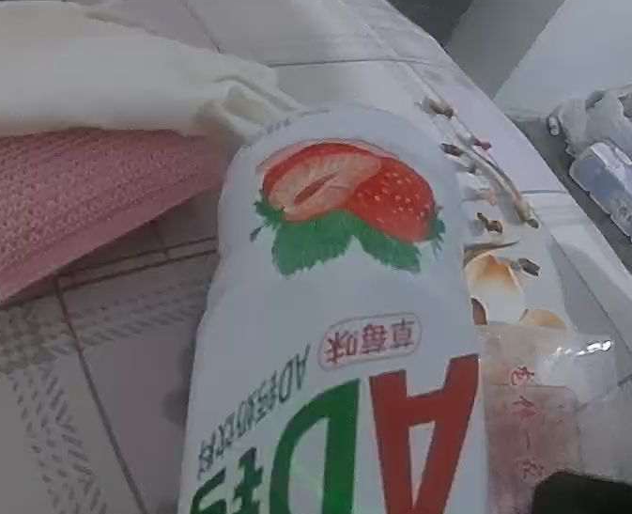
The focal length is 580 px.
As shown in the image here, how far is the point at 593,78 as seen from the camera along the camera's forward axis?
1.391 metres

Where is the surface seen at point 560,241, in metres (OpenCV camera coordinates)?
(0.113, -0.012, 0.254)

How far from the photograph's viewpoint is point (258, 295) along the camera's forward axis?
0.106 metres

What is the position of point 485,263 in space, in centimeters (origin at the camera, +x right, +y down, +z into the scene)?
(6.6, 0.1, 22.0)

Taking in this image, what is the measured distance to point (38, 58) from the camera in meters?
0.148

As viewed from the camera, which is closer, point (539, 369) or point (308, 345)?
point (308, 345)

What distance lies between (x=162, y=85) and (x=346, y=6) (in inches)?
8.60

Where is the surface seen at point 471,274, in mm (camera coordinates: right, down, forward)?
(58, 5, 212)

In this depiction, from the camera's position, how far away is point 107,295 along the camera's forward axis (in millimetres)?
162

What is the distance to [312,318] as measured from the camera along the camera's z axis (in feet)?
0.325

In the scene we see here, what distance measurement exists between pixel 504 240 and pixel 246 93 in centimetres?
12.5

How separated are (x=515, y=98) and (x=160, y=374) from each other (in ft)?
4.597

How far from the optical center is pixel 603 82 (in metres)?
1.427

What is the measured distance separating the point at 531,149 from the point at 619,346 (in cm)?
12.4

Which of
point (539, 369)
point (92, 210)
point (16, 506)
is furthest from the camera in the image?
point (539, 369)

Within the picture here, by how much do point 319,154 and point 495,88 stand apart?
1.342 meters

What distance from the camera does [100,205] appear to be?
0.478 ft

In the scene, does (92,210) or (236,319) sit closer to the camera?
(236,319)

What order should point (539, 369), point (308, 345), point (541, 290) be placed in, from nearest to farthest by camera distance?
point (308, 345) → point (539, 369) → point (541, 290)

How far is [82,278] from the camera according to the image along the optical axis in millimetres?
163

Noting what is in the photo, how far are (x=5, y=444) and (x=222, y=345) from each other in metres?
0.069

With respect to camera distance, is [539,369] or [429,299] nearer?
[429,299]

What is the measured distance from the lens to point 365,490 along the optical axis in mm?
82
